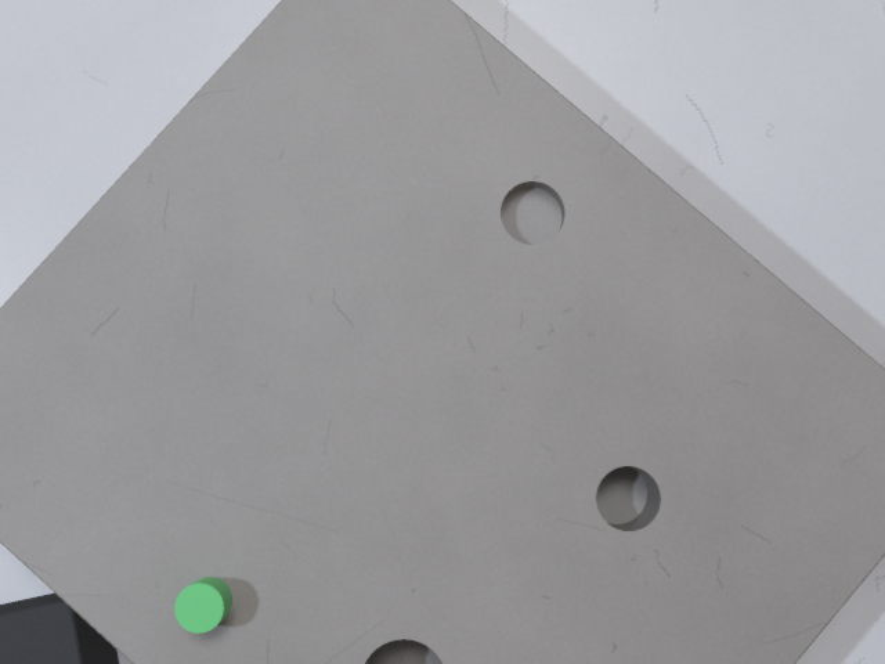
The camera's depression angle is 85 degrees.
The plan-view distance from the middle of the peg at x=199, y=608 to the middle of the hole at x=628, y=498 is 4 inches.
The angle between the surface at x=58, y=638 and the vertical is 90 degrees.
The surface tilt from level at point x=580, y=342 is 0 degrees.
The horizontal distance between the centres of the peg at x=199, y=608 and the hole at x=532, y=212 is 5 inches.
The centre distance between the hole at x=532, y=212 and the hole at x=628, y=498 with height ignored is 3 inches.
